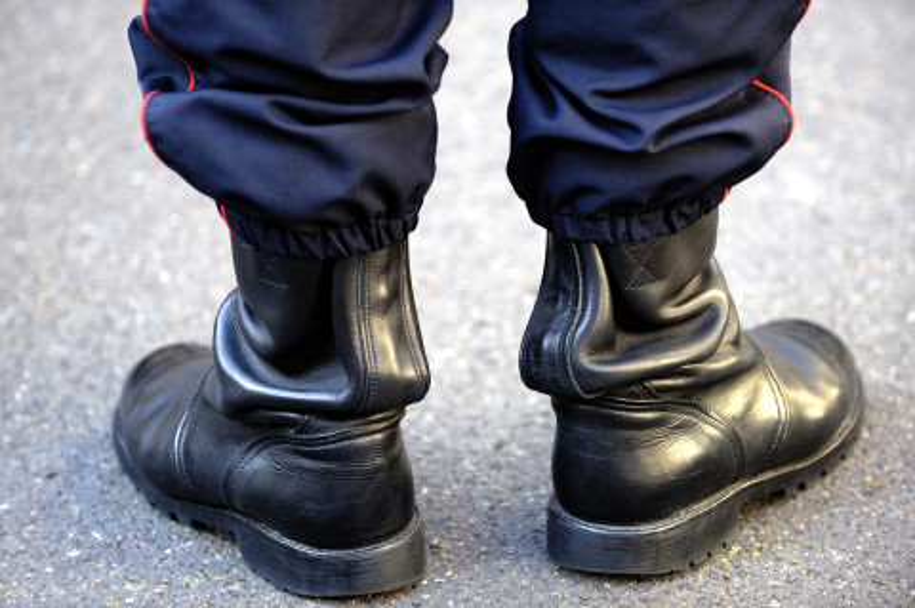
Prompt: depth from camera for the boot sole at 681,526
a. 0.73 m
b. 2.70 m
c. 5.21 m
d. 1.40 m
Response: d

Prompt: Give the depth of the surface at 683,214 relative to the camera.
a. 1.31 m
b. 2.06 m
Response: a

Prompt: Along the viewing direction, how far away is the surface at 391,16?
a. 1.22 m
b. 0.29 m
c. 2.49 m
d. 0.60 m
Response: a

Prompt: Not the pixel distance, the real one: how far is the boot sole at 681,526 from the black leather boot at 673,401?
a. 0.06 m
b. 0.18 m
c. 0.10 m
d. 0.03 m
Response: c

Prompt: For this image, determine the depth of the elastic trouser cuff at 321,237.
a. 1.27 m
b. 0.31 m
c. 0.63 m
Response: a

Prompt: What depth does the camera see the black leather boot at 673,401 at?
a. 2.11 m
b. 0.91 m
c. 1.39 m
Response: c

